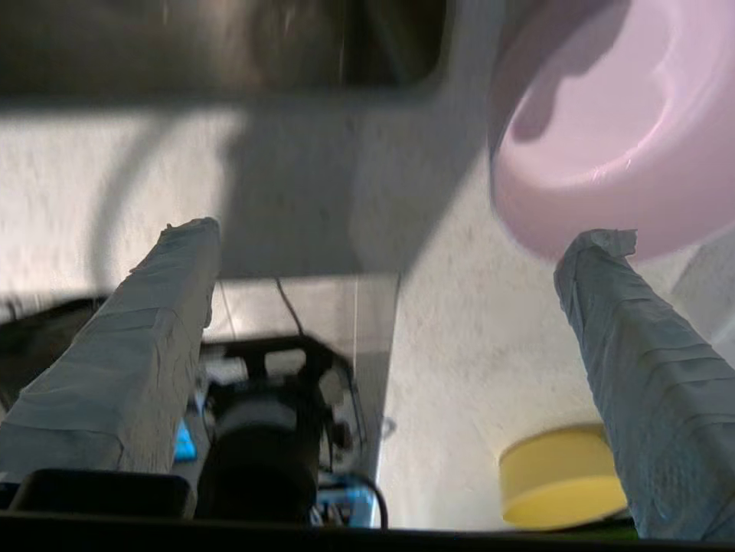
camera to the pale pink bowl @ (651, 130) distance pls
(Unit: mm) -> 222mm
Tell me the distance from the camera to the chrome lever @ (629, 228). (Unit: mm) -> not found
